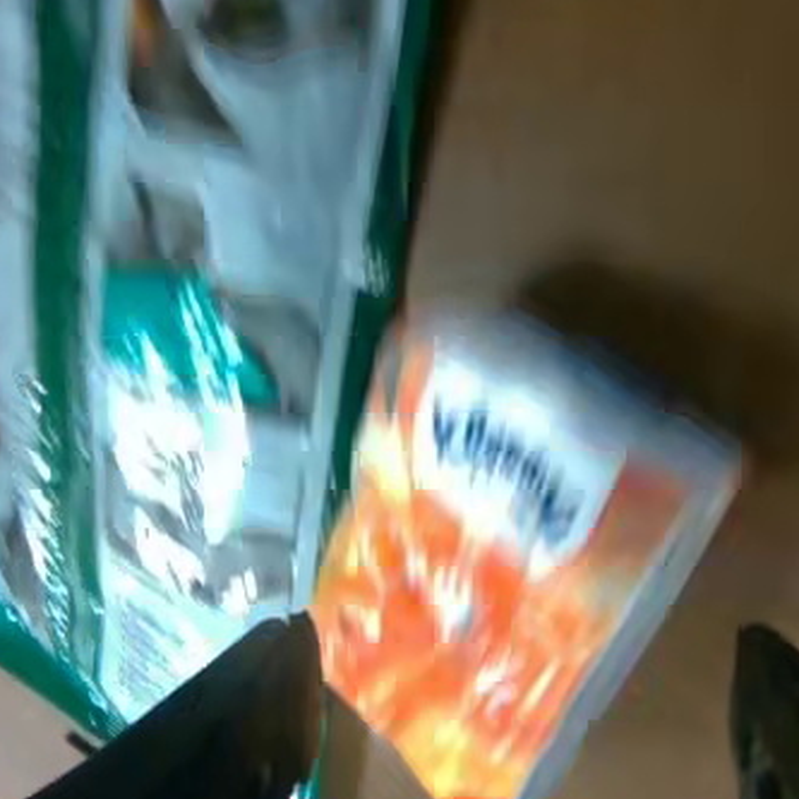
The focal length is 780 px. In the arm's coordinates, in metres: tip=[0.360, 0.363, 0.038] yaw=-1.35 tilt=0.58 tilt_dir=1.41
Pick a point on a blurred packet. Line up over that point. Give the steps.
Blurred packet: at (512, 550)
Going straight down, the gripper lands at: (579, 595)
Offset right in the image ≈ -0.011 m
Offset up in the image ≈ 0.005 m
Image right, in the arm's axes = (cos(yaw), sin(yaw)) = (cos(-1.35), sin(-1.35)) = (0.219, -0.976)
Image up, in the arm's axes = (-sin(yaw), cos(yaw)) = (0.976, 0.219)
Move = offset right · image right + offset up · image up = -0.011 · (0.219, -0.976) + 0.005 · (0.976, 0.219) = (0.002, 0.012) m
New position = tip + move = (0.360, 0.363) + (0.002, 0.012) = (0.362, 0.375) m
Length of the move = √(0.002² + 0.012²) = 0.012 m
Lined up before the move (within 0.02 m)? 0.012 < 0.02, so yes
